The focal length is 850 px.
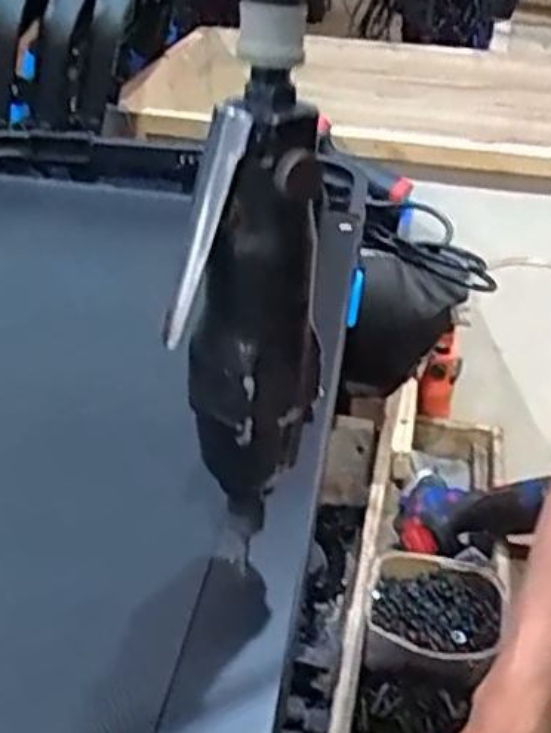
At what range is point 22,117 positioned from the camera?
125.7 centimetres

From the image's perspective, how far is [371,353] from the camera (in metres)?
0.849

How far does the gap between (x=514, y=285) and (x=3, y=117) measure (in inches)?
30.97

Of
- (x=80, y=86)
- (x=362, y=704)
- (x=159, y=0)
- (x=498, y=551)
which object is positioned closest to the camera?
(x=362, y=704)

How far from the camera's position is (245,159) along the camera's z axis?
1.004 ft

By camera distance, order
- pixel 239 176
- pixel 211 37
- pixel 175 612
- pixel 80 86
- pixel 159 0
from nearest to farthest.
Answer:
pixel 239 176
pixel 175 612
pixel 80 86
pixel 159 0
pixel 211 37

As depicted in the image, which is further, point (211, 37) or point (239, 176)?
point (211, 37)

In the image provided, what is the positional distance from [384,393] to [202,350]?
1.907 ft

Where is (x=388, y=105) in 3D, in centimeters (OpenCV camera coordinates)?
(23.3, -53.7, 172.1)

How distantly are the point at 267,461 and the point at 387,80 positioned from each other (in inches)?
59.69

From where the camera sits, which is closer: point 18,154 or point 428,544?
point 428,544

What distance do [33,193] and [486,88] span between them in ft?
4.435

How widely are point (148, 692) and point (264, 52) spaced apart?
0.267 metres

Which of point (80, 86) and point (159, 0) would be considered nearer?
point (80, 86)

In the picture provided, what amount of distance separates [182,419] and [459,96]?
1.499 m

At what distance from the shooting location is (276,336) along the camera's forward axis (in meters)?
0.337

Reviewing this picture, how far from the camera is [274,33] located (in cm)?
28.9

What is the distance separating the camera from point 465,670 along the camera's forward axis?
73.4cm

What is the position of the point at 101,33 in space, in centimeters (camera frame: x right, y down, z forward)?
(-23.0, -44.0, 110.5)

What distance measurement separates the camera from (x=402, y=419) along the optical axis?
1015 millimetres

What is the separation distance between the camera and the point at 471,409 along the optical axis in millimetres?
1395

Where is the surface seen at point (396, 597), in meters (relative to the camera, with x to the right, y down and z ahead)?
(0.111, 0.211, 0.780)

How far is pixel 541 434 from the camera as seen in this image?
55.23 inches
